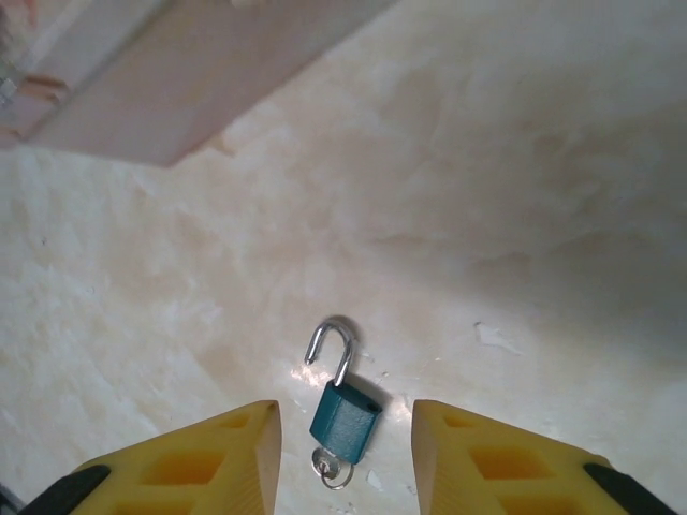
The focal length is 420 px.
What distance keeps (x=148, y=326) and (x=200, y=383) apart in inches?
1.81

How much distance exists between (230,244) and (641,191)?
0.532 feet

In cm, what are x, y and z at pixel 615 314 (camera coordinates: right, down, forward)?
(8.4, 1.6, 13.0)

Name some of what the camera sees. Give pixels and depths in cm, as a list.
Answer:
- small blue-teal padlock [346, 416]: 16.5 cm
- key [332, 468]: 18.0 cm

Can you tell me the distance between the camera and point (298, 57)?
16.7 centimetres

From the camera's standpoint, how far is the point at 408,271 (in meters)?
0.16

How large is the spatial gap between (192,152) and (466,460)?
0.19 meters

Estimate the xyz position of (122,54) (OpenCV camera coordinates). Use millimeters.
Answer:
(-65, -61, 123)

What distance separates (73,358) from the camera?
267mm

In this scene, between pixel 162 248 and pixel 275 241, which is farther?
pixel 162 248

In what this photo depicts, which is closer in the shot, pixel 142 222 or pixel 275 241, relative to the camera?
pixel 275 241

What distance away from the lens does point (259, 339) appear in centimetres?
19.6

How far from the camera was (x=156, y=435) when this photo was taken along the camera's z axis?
23.3cm

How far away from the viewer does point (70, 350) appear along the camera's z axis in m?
0.27

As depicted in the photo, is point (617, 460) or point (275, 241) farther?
point (275, 241)

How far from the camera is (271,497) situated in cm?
8.4

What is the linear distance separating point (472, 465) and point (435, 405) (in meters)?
0.02

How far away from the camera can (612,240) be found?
129 mm
